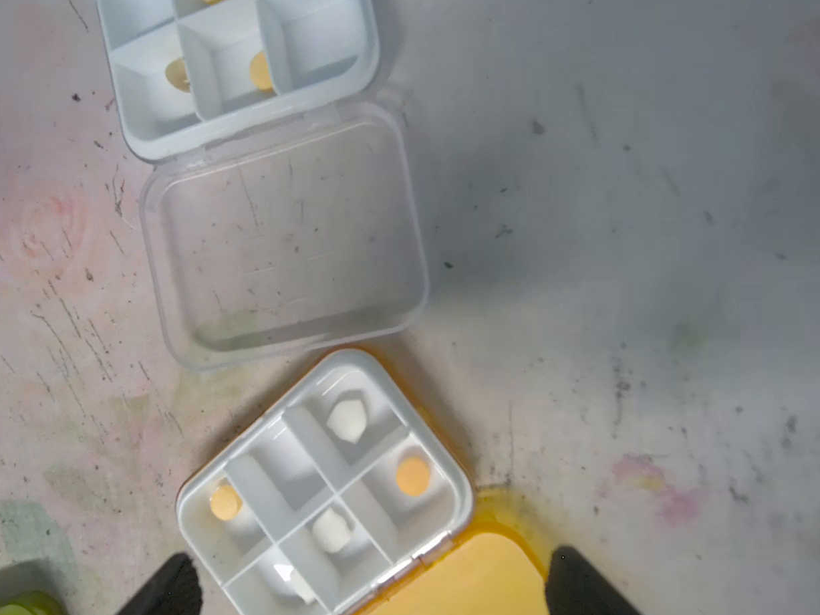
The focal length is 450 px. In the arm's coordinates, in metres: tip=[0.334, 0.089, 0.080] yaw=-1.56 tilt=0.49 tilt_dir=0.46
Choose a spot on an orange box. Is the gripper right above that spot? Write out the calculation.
Orange box: at (323, 496)
Going straight down, the gripper lands at: (401, 467)
Offset right in the image ≈ -0.024 m
Offset up in the image ≈ -0.009 m
Image right, in the arm's axes = (cos(yaw), sin(yaw)) = (cos(-1.56), sin(-1.56)) = (0.011, -1.000)
Image up, in the arm's axes = (-sin(yaw), cos(yaw)) = (1.000, 0.011)
Move = offset right × image right + offset up × image up = -0.024 × (0.011, -1.000) + (-0.009) × (1.000, 0.011) = (-0.009, 0.024) m
New position = tip + move = (0.334, 0.089) + (-0.009, 0.024) = (0.325, 0.113) m
Length of the move = √((-0.009)² + 0.024²) = 0.026 m
Lined up (within 0.02 m)? 0.026 ≥ 0.02, so no
